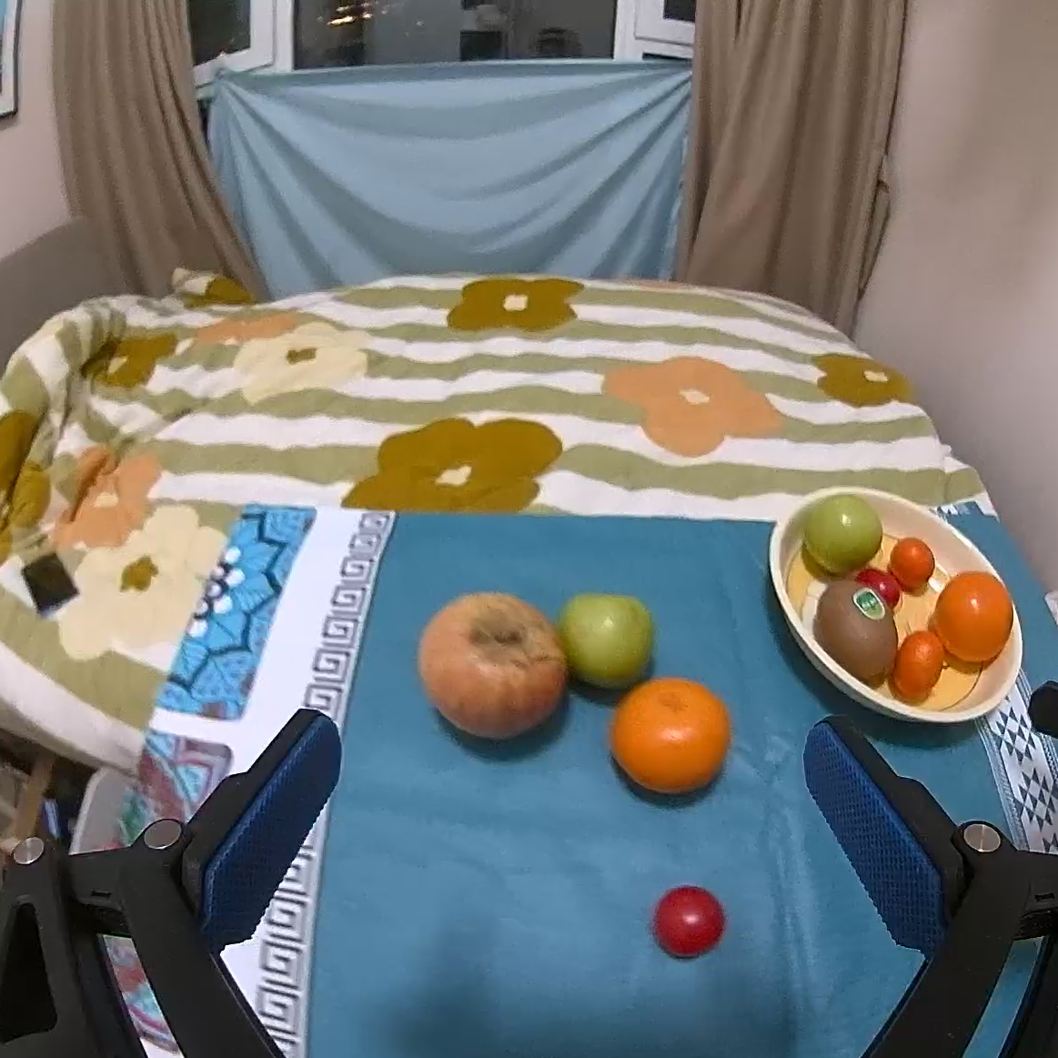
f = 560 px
Would you mind estimating how wide the reddish apple at pixel <492, 676> is in cm? Just the number. Answer: 6.8
how far away is the blue cloth from the camera in this shot
(Unit: cm) Just the number. Answer: 22.0
how far is it the orange at pixel <670, 732> to the small red fruit at pixel <689, 920>
(Unit: cm) Just the number. Answer: 8.7
What's the distance to the green apple at pixel <605, 639> from the camera position in cm? Just the number. Answer: 27.9
